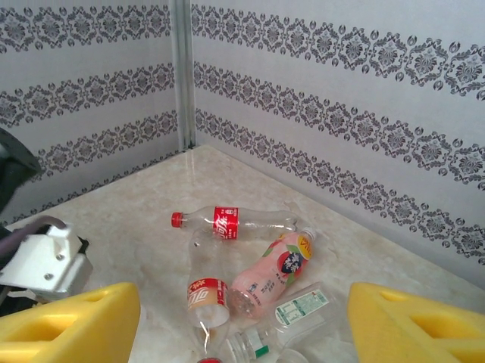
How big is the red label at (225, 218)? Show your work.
Real size: about 5.9 cm
Edge pixels: (224, 238), (226, 207)
Size in pixels = sqrt((226 - 224)^2 + (238 - 207)^2) = 31 px
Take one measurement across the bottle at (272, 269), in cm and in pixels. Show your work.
Real size: about 6.1 cm
Edge pixels: (261, 258), (288, 284)
Size in pixels = sqrt((288 - 261)^2 + (284 - 258)^2) = 37 px
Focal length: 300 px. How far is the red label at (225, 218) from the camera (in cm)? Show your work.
Distance from the camera = focal length * real size / size in pixels = 300 * 5.9 / 31 = 57.1 cm
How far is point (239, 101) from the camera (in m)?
0.76
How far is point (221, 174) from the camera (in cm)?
78.5
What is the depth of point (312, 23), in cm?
55.8
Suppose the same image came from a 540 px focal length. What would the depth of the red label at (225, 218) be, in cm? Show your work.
Distance from the camera = focal length * real size / size in pixels = 540 * 5.9 / 31 = 102.8 cm
